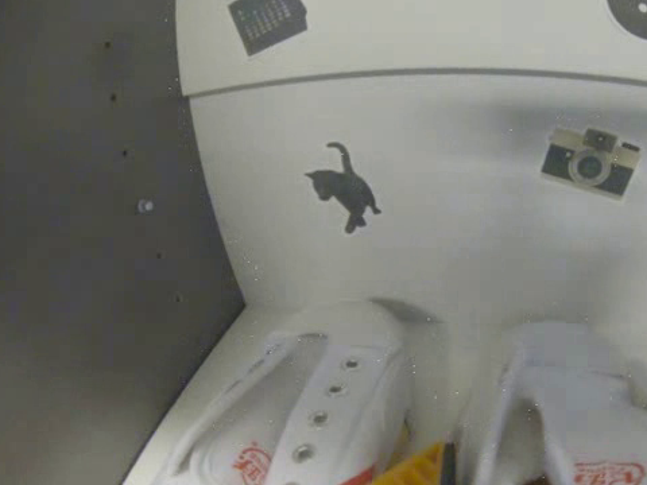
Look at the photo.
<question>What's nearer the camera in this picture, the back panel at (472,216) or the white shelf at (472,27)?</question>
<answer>white shelf</answer>
